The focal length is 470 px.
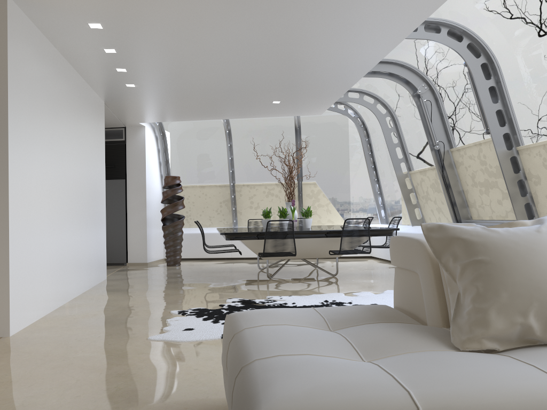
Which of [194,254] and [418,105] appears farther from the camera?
[194,254]

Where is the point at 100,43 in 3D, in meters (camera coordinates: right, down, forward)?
(-1.90, -1.77, 5.20)

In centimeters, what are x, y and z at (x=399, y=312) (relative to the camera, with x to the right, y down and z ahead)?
(61, 53, 231)

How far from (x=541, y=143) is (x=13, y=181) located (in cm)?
539

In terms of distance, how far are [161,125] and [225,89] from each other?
12.5 ft

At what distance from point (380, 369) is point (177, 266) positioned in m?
8.31

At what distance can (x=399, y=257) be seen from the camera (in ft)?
8.06

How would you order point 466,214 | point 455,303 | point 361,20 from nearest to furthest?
point 455,303, point 361,20, point 466,214

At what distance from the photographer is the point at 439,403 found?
4.10 ft

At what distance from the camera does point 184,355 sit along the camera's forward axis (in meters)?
3.32

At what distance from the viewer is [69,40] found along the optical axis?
5.11m

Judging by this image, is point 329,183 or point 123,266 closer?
point 123,266

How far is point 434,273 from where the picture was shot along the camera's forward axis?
2100 millimetres

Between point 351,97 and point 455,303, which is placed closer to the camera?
point 455,303

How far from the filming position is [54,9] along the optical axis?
434cm

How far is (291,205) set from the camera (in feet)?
26.1

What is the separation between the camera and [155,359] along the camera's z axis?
10.7 ft

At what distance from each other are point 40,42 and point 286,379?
475cm

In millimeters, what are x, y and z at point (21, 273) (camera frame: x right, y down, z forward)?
(-2252, 609, 4236)

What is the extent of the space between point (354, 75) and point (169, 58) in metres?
2.54

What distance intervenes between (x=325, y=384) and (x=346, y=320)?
0.89 meters

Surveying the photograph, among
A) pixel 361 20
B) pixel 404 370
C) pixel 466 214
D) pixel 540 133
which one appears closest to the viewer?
pixel 404 370

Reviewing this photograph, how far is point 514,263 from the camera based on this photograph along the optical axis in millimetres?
1726
